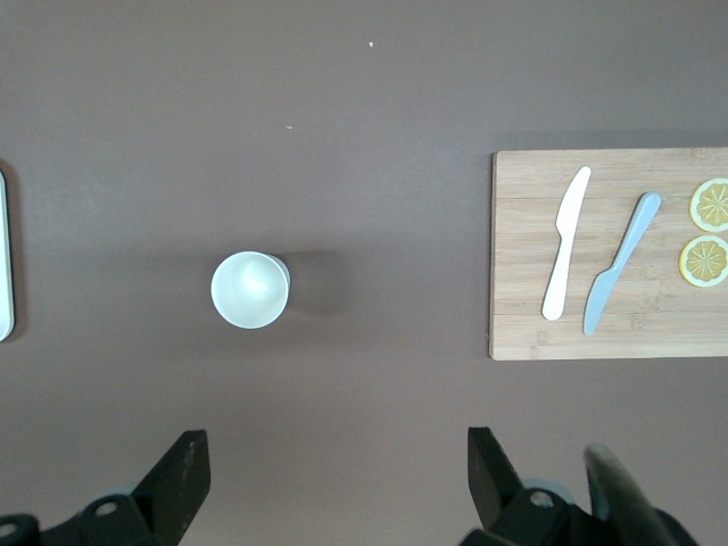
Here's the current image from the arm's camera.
The camera is separated from the spot at pixel [288, 197] by 20 in.
A straight line from the spot at pixel [416, 424] to the spot at pixel [669, 474] would be 13 in long.
The distance from the spot at pixel [288, 197] to the spot at pixel [455, 223] is 8 in.
From where the picture was taken, the spot at pixel [269, 183] is about 20 in away.
